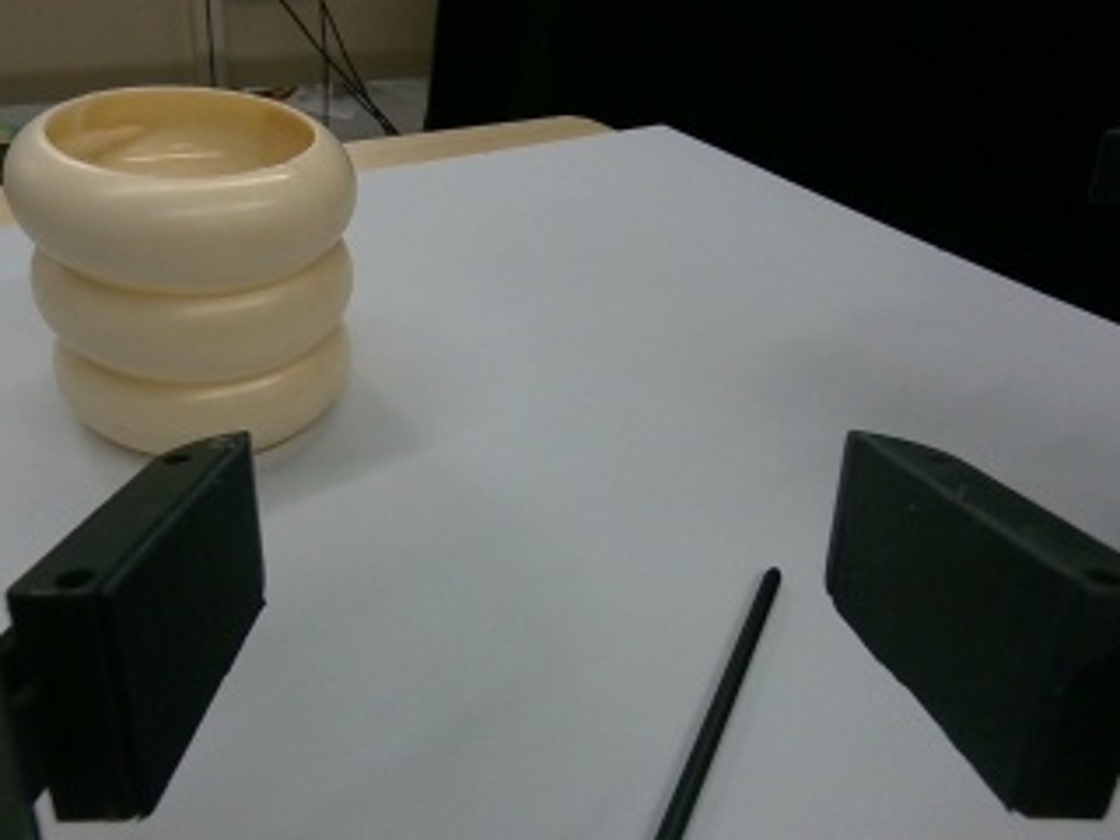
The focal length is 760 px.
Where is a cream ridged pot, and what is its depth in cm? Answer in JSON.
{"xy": [180, 187], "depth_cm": 20.3}
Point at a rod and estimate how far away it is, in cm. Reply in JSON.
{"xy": [701, 761], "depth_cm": 19.7}
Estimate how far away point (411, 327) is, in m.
0.347
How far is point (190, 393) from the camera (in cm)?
23.5
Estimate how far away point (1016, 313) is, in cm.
45.1
